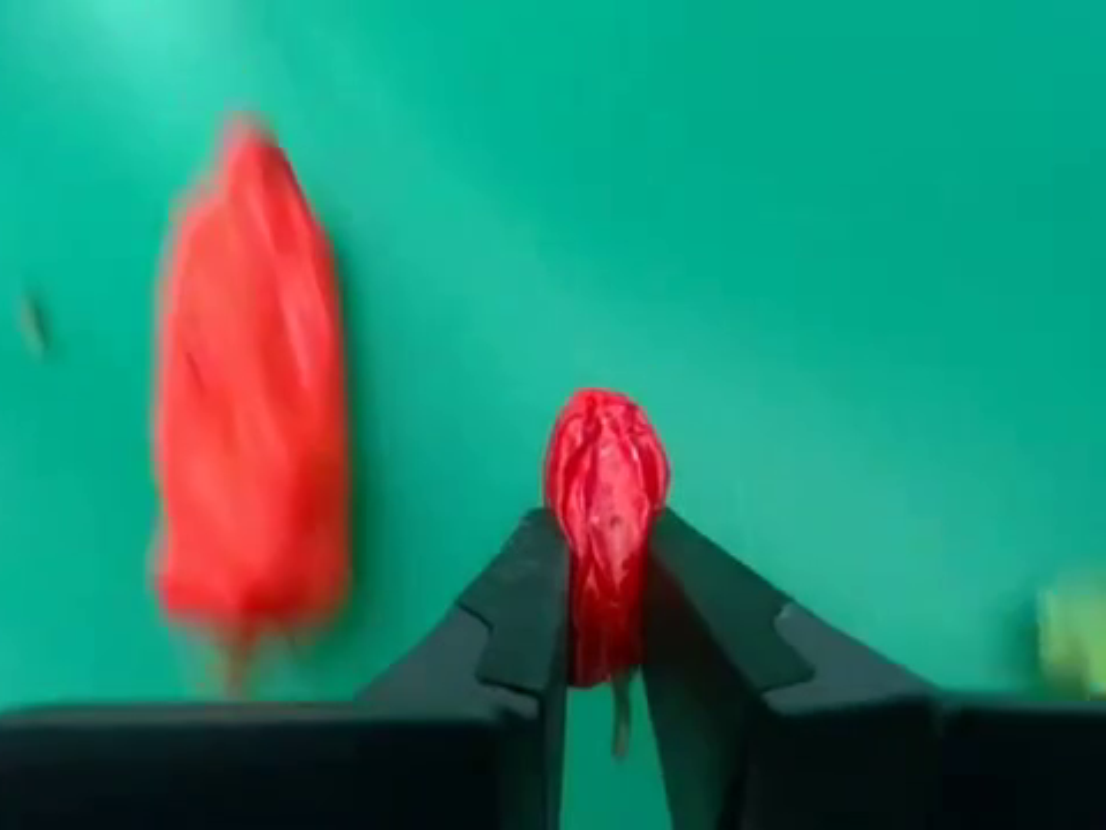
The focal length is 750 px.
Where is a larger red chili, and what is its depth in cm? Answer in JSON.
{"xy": [250, 450], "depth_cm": 16.9}
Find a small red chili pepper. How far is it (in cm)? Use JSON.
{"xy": [607, 494], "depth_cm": 9.6}
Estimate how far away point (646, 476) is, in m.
0.101
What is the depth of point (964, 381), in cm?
16.2
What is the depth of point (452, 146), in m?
0.215
